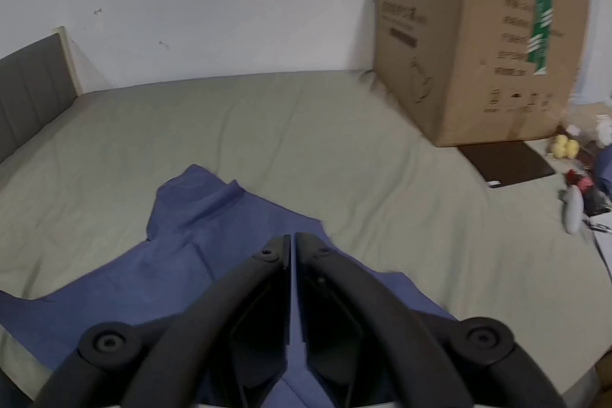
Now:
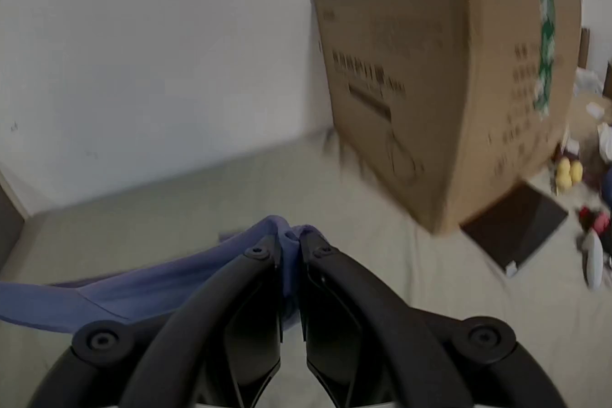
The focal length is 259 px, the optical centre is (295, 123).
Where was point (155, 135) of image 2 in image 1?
[227, 37]
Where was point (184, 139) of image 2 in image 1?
[249, 46]
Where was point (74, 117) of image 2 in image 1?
[162, 7]
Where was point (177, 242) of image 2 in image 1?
[228, 108]
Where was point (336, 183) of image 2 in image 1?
[365, 99]
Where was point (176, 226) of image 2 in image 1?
[229, 99]
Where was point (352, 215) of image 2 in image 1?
[372, 117]
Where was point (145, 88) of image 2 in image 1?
out of view
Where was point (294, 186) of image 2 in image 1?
[332, 93]
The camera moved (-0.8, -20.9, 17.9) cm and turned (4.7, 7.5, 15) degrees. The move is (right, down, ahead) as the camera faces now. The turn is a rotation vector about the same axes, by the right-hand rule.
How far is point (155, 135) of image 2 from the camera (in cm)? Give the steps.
Same point in image 1: (227, 37)
Lens distortion: too large to triangulate
Depth by eye ≈ 78.6 cm
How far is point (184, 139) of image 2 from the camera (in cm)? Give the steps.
Same point in image 1: (249, 46)
Lens distortion: too large to triangulate
Depth by eye ≈ 82.7 cm
